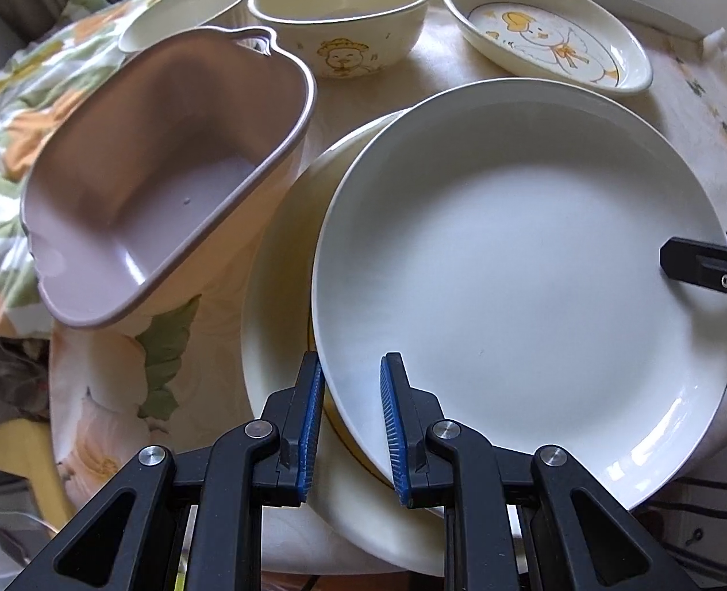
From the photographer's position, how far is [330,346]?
113 mm

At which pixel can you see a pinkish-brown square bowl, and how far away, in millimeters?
[164, 180], 179 millimeters

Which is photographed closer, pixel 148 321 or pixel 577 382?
pixel 577 382

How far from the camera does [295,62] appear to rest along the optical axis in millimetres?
119

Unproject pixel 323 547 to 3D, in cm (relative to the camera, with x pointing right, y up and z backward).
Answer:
(-1.6, -10.6, -12.1)

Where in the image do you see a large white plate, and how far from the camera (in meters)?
(520, 278), 0.134 meters

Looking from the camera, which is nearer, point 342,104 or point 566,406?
point 566,406

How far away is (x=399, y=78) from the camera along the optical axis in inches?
7.40

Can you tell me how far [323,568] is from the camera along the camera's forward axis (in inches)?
4.69

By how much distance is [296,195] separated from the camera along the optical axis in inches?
5.14

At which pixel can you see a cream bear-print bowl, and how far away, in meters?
(342, 19), 0.133 meters

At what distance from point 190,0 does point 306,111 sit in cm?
22.1

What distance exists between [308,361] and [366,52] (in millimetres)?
159

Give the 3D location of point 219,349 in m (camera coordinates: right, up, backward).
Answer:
(-0.064, -0.025, -0.149)

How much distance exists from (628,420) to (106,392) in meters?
0.237

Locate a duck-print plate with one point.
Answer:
(549, 37)

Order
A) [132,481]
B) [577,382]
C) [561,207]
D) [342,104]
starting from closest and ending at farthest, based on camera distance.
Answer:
[132,481], [577,382], [561,207], [342,104]

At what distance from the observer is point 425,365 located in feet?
0.414

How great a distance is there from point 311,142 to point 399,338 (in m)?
0.117

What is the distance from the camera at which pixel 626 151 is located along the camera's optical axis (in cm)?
12.0

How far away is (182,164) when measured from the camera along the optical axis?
181mm
